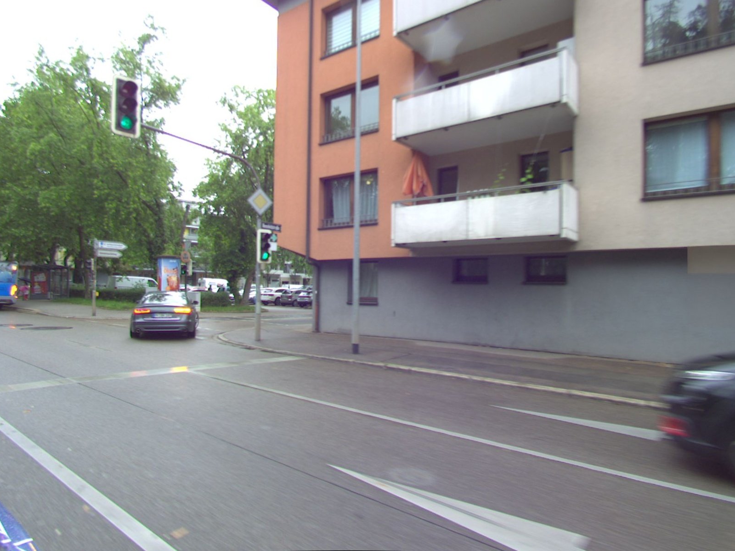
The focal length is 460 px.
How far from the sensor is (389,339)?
13708 mm

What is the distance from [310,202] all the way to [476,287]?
622 centimetres

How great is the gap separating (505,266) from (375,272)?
4471mm

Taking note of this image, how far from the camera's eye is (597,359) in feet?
33.8

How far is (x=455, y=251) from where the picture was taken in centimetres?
1211

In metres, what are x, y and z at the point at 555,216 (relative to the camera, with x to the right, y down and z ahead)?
(3.92, -1.21, 9.76)

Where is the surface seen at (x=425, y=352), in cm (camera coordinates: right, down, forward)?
(137, 180, 1108)

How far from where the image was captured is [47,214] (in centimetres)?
2978

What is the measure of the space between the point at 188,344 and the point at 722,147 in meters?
13.3

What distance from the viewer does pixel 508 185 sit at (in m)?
12.4

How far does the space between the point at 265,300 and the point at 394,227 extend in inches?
1269

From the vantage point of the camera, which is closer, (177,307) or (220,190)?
(177,307)

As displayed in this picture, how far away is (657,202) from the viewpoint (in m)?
9.53

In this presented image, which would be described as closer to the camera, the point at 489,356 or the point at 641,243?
the point at 641,243

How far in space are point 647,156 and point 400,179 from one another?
5919 millimetres

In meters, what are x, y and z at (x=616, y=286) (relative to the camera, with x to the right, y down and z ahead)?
(5.45, 0.24, 10.29)

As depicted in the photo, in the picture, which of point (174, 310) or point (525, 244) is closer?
point (525, 244)

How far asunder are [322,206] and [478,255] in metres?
5.61

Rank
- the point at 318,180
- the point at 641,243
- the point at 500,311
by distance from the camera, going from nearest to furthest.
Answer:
the point at 641,243, the point at 500,311, the point at 318,180

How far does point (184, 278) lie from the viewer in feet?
80.5

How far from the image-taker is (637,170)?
384 inches

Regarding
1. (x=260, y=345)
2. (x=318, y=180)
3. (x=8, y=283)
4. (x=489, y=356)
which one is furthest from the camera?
(x=8, y=283)

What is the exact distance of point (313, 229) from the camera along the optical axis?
15082mm
